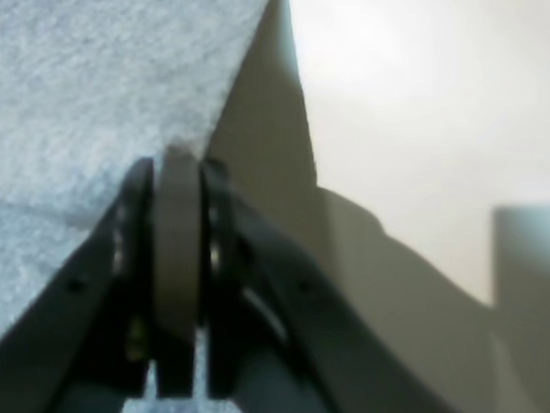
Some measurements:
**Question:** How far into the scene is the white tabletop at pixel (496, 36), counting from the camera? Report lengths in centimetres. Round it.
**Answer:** 14 centimetres

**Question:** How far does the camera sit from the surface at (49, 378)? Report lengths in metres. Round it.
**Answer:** 0.06 metres

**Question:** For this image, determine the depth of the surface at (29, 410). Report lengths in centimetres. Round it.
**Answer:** 6 centimetres

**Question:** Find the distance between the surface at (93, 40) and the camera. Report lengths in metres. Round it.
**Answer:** 0.18 metres

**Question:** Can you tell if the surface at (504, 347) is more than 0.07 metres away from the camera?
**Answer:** Yes

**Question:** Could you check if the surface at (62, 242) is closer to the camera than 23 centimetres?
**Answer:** Yes

